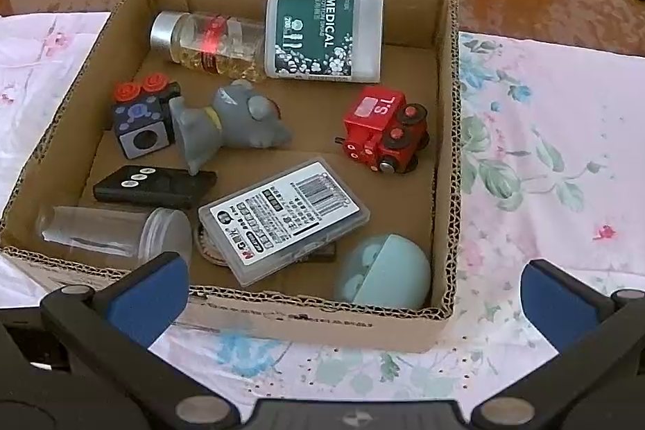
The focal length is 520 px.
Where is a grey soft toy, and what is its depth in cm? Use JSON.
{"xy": [241, 117], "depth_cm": 31.8}
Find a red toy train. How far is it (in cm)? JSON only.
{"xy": [387, 130], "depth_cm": 32.3}
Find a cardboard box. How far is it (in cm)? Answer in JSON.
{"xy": [290, 305], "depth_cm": 22.4}
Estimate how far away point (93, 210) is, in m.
0.269
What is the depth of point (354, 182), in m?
0.332
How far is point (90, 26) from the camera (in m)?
0.438
